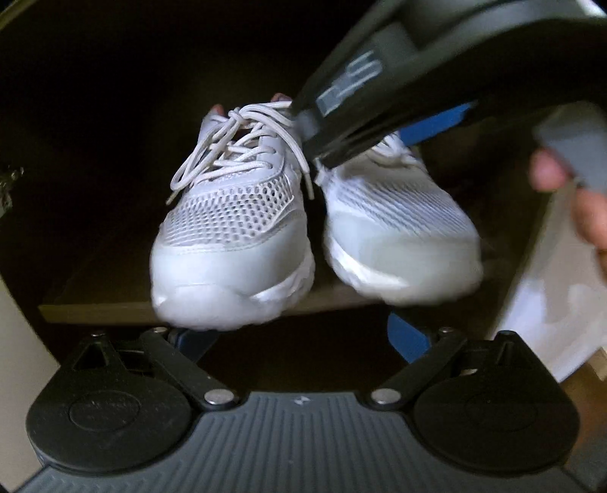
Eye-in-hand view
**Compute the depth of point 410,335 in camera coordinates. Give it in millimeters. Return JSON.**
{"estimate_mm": 110}

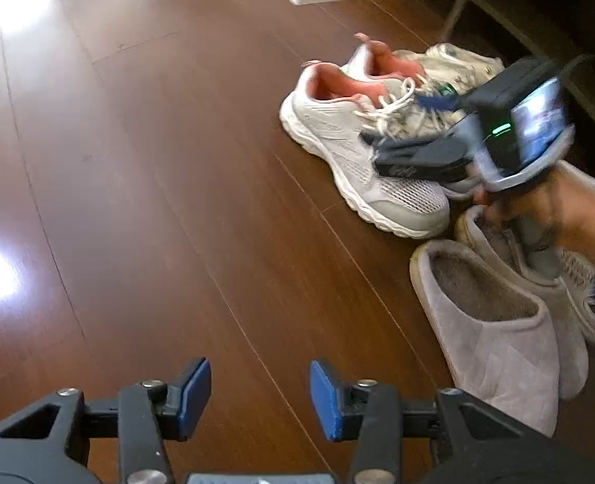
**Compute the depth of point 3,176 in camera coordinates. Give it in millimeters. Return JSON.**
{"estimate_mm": 391}

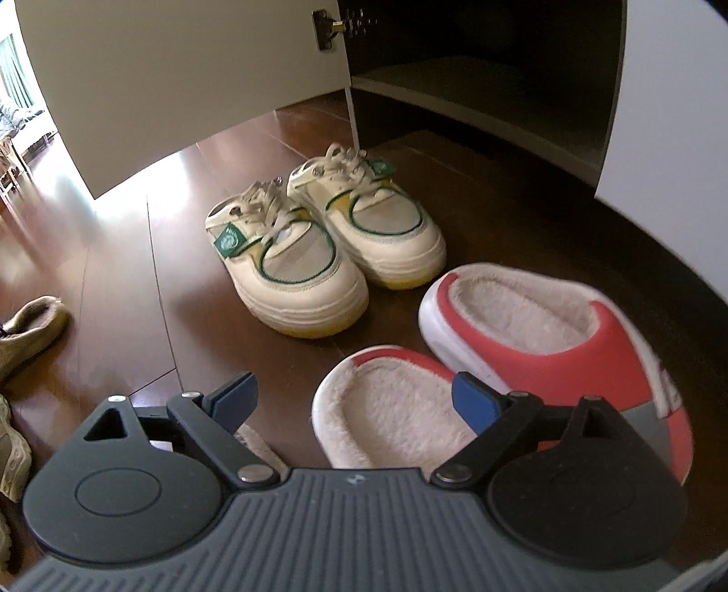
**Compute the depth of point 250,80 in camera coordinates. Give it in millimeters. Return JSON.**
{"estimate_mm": 378}

